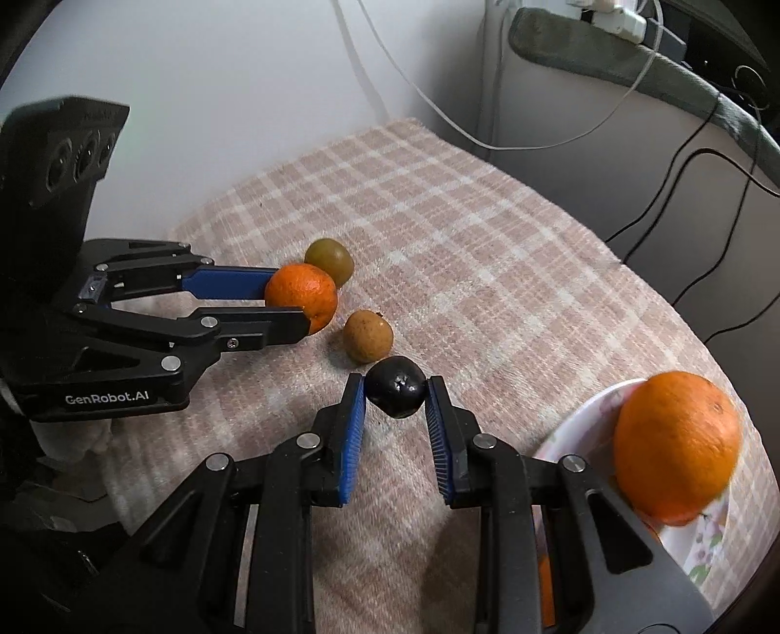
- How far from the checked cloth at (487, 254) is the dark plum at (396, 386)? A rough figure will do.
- 0.14 m
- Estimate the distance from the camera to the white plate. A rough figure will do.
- 0.11 m
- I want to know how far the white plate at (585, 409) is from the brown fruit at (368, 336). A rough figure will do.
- 0.11 m
